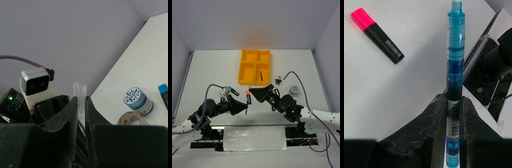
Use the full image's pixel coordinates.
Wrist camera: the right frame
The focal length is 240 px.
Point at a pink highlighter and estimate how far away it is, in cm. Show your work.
Location: (377, 35)
Endpoints: (354, 10), (399, 61)
Size in the image = sqrt((399 - 354)**2 + (61 - 10)**2) = 68 px
Physical size ~ 10.6 cm
Depth = focal length * physical size / size in the image = 240 * 10.6 / 68 = 37.4 cm
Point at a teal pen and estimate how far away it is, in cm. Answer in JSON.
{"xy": [455, 67], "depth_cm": 13.2}
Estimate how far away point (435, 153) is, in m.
0.07
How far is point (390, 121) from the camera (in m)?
0.35
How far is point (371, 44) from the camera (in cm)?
38.6
